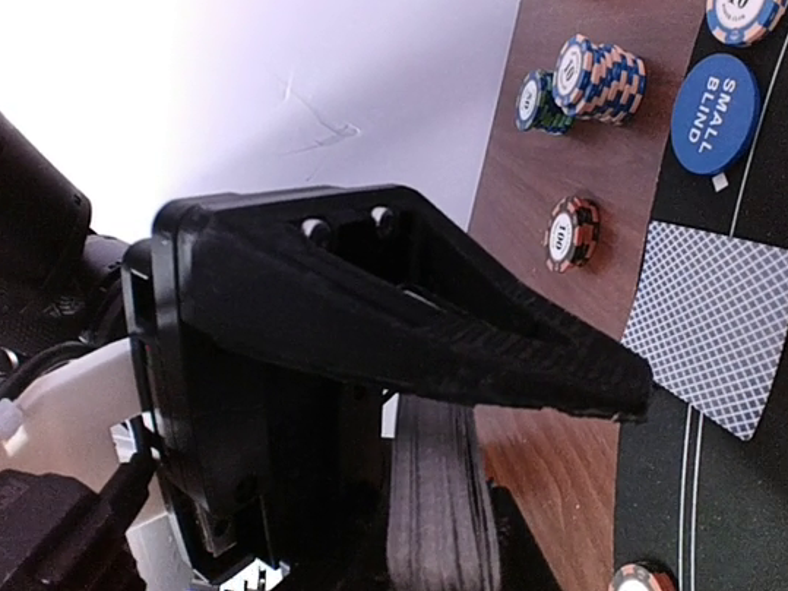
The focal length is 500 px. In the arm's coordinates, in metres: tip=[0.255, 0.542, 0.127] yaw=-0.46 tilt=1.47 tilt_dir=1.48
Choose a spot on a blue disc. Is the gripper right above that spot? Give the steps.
Blue disc: at (717, 110)
Spot straight below the gripper: (451, 507)
Error right in the image ≈ 0.047 m
Error up in the image ≈ 0.124 m
Image right, in the arm's axes = (cos(yaw), sin(yaw)) = (cos(-0.46), sin(-0.46)) = (0.896, -0.444)
Image up, in the arm's axes = (-sin(yaw), cos(yaw)) = (0.444, 0.896)
Move = error right * image right + error up * image up = 0.047 * (0.896, -0.444) + 0.124 * (0.444, 0.896) = (0.097, 0.090) m
Goal = tip + move = (0.255, 0.542) + (0.097, 0.090) = (0.352, 0.632) m
Length of the move = sqrt(0.097^2 + 0.090^2) = 0.132 m
Lined up (within 0.02 m)? 0.132 >= 0.02, so no
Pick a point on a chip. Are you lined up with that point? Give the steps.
Chip: at (746, 3)
Spot straight below the gripper: (451, 507)
Error right in the image ≈ 0.089 m
Error up in the image ≈ 0.137 m
Image right, in the arm's axes = (cos(yaw), sin(yaw)) = (cos(-0.46), sin(-0.46)) = (0.896, -0.444)
Image up, in the arm's axes = (-sin(yaw), cos(yaw)) = (0.444, 0.896)
Move = error right * image right + error up * image up = 0.089 * (0.896, -0.444) + 0.137 * (0.444, 0.896) = (0.141, 0.083) m
Goal = tip + move = (0.255, 0.542) + (0.141, 0.083) = (0.396, 0.625) m
Length of the move = sqrt(0.141^2 + 0.083^2) = 0.164 m
Lined up (within 0.02 m)? 0.164 >= 0.02, so no
